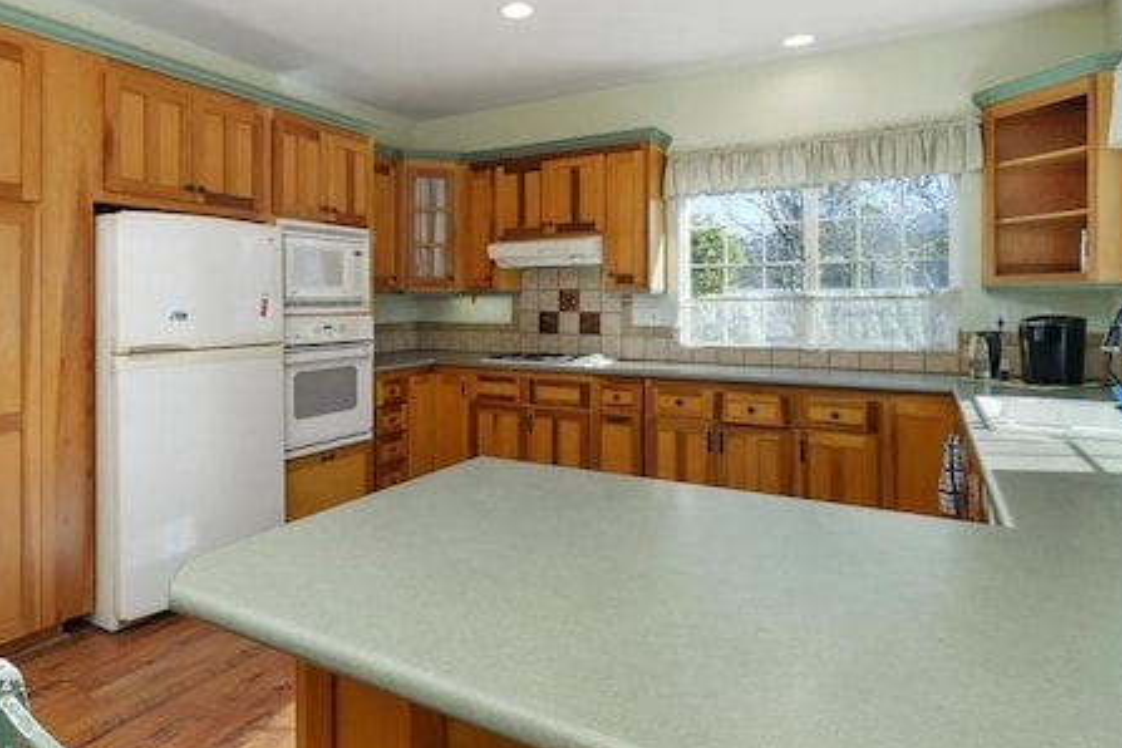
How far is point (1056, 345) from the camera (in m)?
2.97
